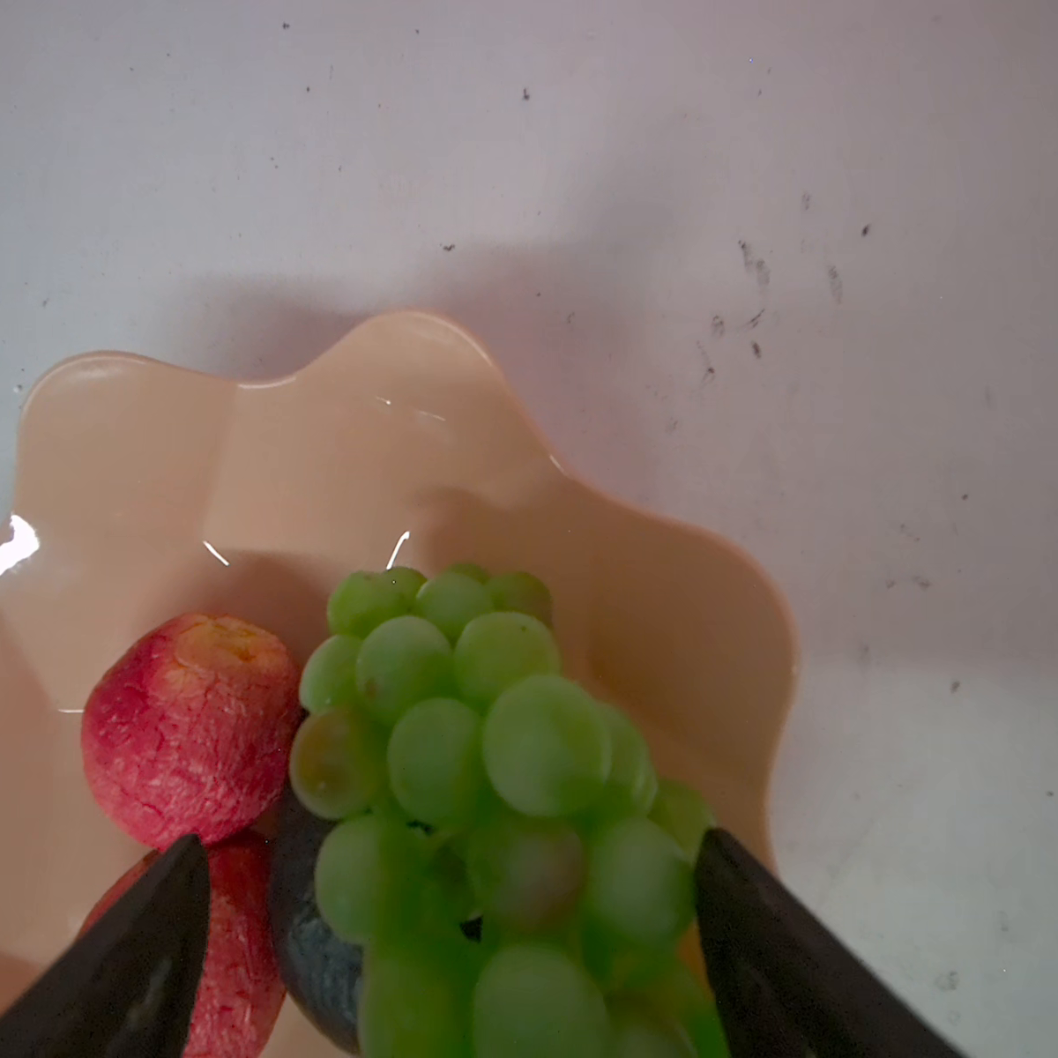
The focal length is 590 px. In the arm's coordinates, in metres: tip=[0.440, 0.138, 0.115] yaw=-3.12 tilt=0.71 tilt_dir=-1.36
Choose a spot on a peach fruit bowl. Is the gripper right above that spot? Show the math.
Peach fruit bowl: at (179, 477)
Where the gripper would land: (486, 766)
Gap right in the picture ≈ -0.085 m
Gap up in the picture ≈ 0.080 m
Picture right, in the arm's axes = (cos(yaw), sin(yaw)) = (cos(-3.12), sin(-3.12)) = (-1.000, -0.022)
Picture up, in the arm's axes = (-sin(yaw), cos(yaw)) = (0.022, -1.000)
Move = gap right × picture right + gap up × picture up = -0.085 × (-1.000, -0.022) + 0.080 × (0.022, -1.000) = (0.087, -0.078) m
Target = tip + move = (0.440, 0.138) + (0.087, -0.078) = (0.527, 0.060) m
Length of the move = √(0.087² + (-0.078)²) = 0.117 m
Lined up (within 0.02 m)? 0.117 ≥ 0.02, so no
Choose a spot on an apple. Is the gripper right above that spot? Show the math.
Apple: at (190, 728)
Where the gripper would land: (486, 766)
Gap right in the picture ≈ -0.067 m
Gap up in the picture ≈ 0.015 m
Picture right, in the arm's axes = (cos(yaw), sin(yaw)) = (cos(-3.12), sin(-3.12)) = (-1.000, -0.022)
Picture up, in the arm's axes = (-sin(yaw), cos(yaw)) = (0.022, -1.000)
Move = gap right × picture right + gap up × picture up = -0.067 × (-1.000, -0.022) + 0.015 × (0.022, -1.000) = (0.067, -0.014) m
Target = tip + move = (0.440, 0.138) + (0.067, -0.014) = (0.507, 0.124) m
Length of the move = √(0.067² + (-0.014)²) = 0.068 m
Lined up (within 0.02 m)? 0.068 ≥ 0.02, so no
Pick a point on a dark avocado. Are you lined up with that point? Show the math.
Dark avocado: at (311, 953)
Where the gripper would land: (486, 766)
Gap right in the picture ≈ -0.035 m
Gap up in the picture ≈ -0.029 m
Picture right, in the arm's axes = (cos(yaw), sin(yaw)) = (cos(-3.12), sin(-3.12)) = (-1.000, -0.022)
Picture up, in the arm's axes = (-sin(yaw), cos(yaw)) = (0.022, -1.000)
Move = gap right × picture right + gap up × picture up = -0.035 × (-1.000, -0.022) + (-0.029) × (0.022, -1.000) = (0.034, 0.030) m
Target = tip + move = (0.440, 0.138) + (0.034, 0.030) = (0.474, 0.168) m
Length of the move = √(0.034² + 0.030²) = 0.045 m
Lined up (within 0.02 m)? 0.045 ≥ 0.02, so no
